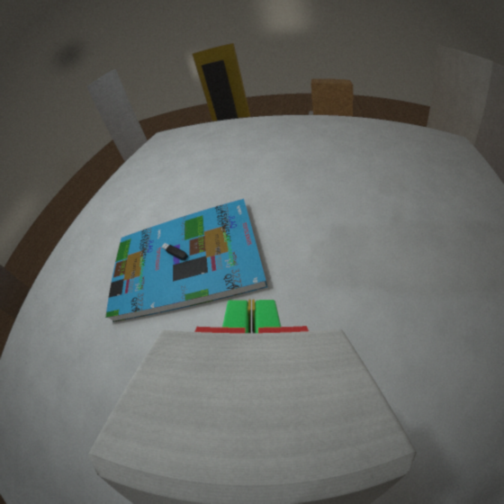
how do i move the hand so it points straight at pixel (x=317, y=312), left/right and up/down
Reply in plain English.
Slide 3.1 inches right and 2.2 inches down.
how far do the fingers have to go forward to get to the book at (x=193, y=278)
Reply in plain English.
Around 5.9 inches forward.
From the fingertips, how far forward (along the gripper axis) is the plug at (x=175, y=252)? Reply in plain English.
I'd say 7.1 inches.
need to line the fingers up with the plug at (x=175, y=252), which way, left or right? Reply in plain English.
It's left for the plug at (x=175, y=252).
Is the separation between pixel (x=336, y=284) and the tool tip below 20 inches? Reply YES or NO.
YES
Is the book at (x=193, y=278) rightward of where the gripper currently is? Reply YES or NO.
NO
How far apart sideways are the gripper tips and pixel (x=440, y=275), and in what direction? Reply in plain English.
That's 10.5 inches right.
